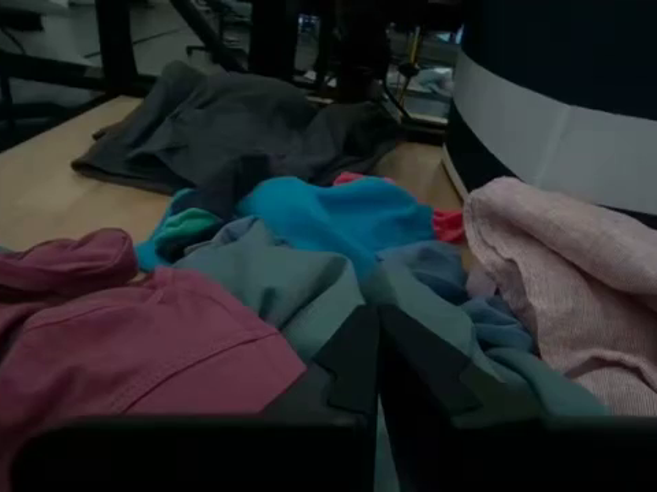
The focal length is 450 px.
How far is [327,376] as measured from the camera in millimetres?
69

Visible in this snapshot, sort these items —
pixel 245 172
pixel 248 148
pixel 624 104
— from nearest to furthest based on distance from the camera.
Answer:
1. pixel 624 104
2. pixel 245 172
3. pixel 248 148

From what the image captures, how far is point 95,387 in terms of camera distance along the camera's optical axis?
13.2cm

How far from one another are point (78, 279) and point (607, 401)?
23.6 centimetres

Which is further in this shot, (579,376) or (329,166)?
(329,166)

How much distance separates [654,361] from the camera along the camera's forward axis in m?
0.21

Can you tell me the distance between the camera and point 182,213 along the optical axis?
1.131 feet

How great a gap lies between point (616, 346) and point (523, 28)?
23.9cm

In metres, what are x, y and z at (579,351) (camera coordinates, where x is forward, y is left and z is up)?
(0.224, -0.129, -0.054)

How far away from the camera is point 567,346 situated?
22.8 centimetres

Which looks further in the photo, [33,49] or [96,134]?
[33,49]

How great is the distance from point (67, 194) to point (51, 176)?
4.6cm

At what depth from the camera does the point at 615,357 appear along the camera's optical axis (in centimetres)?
21.3

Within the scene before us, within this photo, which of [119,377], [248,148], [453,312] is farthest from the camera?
[248,148]

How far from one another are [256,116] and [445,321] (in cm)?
43.3

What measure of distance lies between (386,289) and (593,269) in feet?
0.40

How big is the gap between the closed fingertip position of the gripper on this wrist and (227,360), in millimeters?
53

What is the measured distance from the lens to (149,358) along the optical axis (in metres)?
0.14

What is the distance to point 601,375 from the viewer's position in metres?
0.21

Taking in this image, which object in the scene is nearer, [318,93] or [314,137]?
[314,137]

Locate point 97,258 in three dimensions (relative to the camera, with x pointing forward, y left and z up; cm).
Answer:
(19.0, 9.9, -0.6)

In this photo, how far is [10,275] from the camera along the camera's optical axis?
0.543 ft

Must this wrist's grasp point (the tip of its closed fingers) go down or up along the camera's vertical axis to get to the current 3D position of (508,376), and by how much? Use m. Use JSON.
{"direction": "down", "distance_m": 0.041}

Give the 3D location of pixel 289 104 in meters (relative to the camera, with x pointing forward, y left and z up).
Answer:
(0.593, 0.052, 0.189)

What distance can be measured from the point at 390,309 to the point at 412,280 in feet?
0.37

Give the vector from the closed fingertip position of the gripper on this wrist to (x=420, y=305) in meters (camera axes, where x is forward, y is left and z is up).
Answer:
(0.094, -0.031, -0.008)

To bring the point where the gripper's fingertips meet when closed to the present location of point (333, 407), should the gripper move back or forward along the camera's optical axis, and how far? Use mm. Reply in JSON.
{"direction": "back", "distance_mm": 49}
